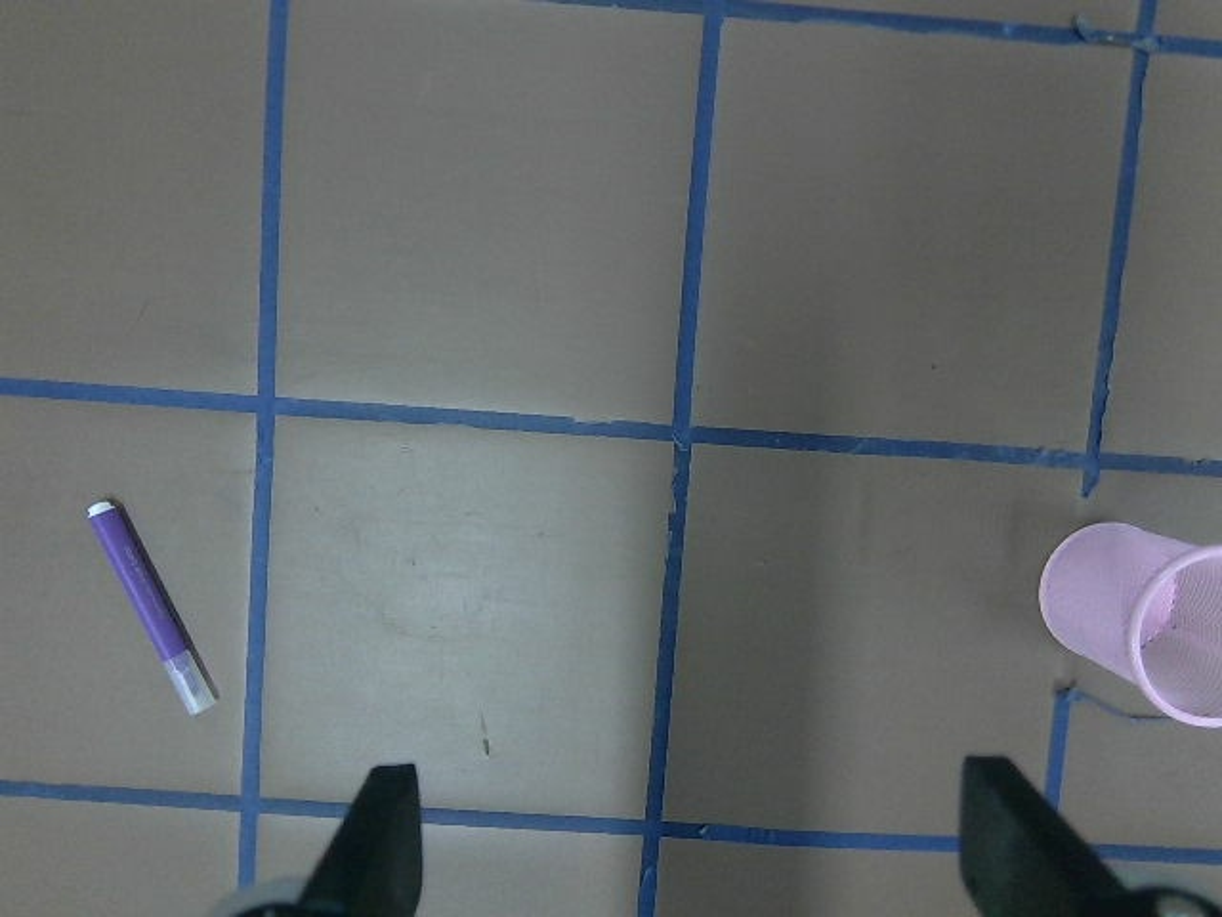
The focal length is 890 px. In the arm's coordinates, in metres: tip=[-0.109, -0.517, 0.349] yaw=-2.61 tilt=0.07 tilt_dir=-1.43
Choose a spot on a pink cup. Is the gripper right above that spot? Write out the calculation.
Pink cup: at (1131, 597)
Where the gripper would land: (626, 532)
Gap right in the image ≈ 0.244 m
Gap up in the image ≈ -0.025 m
Image right, in the arm's axes = (cos(yaw), sin(yaw)) = (cos(-2.61), sin(-2.61)) = (-0.862, -0.507)
Image up, in the arm's axes = (-sin(yaw), cos(yaw)) = (0.507, -0.862)
Move = gap right × image right + gap up × image up = 0.244 × (-0.862, -0.507) + (-0.025) × (0.507, -0.862) = (-0.223, -0.102) m
New position = tip + move = (-0.109, -0.517) + (-0.223, -0.102) = (-0.332, -0.619) m
Distance to move = √((-0.223)² + (-0.102)²) = 0.245 m
Lined up (within 0.02 m)? 0.245 ≥ 0.02, so no
